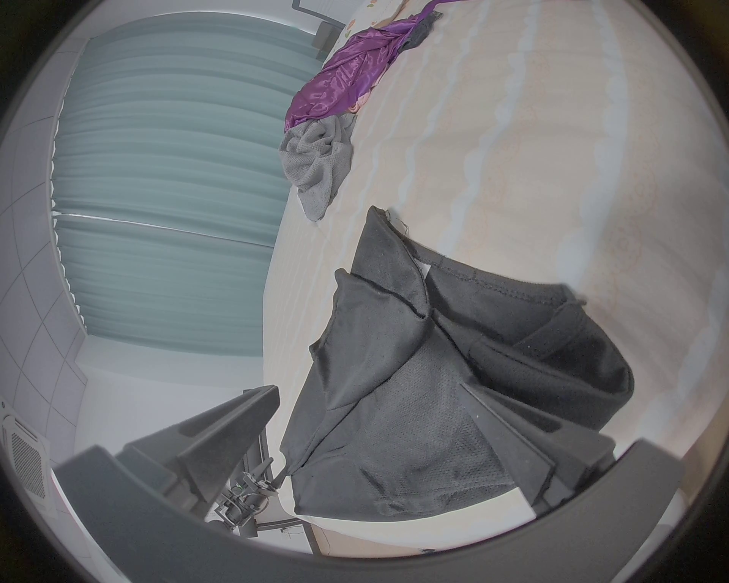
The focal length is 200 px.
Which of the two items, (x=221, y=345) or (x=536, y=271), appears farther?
(x=221, y=345)

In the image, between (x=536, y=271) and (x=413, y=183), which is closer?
(x=536, y=271)

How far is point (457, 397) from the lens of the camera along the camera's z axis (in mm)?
93

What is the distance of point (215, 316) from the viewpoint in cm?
174.0

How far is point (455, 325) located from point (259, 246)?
177.0 centimetres

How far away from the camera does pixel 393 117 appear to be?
0.203m

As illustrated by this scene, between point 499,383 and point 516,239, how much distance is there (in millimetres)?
74

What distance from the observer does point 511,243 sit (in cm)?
8.9

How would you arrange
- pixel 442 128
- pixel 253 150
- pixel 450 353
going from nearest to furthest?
pixel 450 353 < pixel 442 128 < pixel 253 150

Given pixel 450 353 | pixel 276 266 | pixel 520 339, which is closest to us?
pixel 520 339

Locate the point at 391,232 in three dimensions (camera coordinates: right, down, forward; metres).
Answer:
(0.022, -0.050, 0.161)

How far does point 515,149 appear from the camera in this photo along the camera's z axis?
0.083 m

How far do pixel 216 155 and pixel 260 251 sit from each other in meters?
0.850

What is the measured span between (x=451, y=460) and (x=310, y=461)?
292 mm

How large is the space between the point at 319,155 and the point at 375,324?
0.995 feet

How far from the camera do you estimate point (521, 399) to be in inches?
2.66

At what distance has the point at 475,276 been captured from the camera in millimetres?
108

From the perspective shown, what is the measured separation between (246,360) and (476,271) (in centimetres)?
278.8

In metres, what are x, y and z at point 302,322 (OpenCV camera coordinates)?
(-0.126, 0.061, 0.391)

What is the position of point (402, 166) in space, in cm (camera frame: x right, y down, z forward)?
(3.8, -12.6, 17.6)

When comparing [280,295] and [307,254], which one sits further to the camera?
[280,295]

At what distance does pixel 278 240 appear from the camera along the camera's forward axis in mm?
1175

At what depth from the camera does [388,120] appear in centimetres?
21.2
